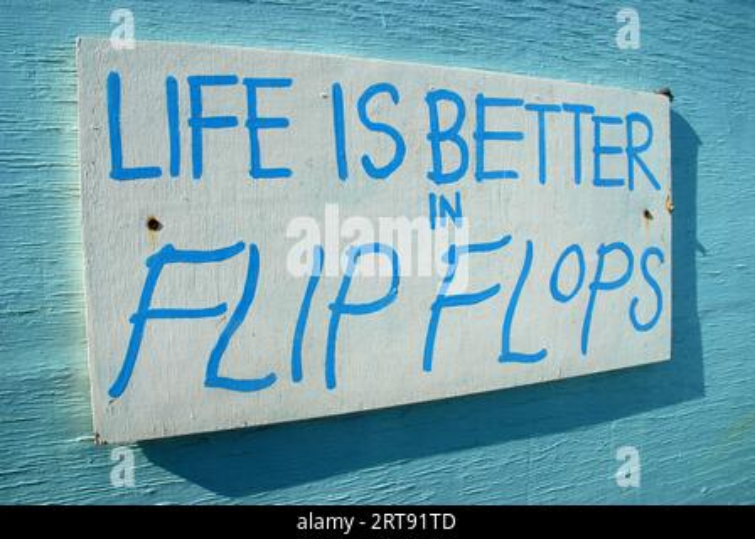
* **distance camera to the white wooden sign @ 356,236:** 908 millimetres
